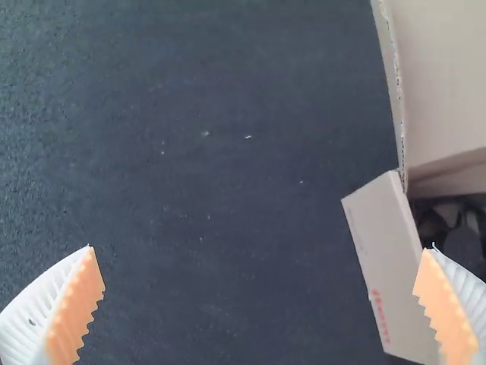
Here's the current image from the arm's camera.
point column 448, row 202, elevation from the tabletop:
1.7 cm
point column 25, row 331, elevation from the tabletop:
19.8 cm
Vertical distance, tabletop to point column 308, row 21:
0.0 cm
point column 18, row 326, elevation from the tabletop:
19.6 cm
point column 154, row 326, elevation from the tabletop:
0.0 cm
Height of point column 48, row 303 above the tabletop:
18.8 cm
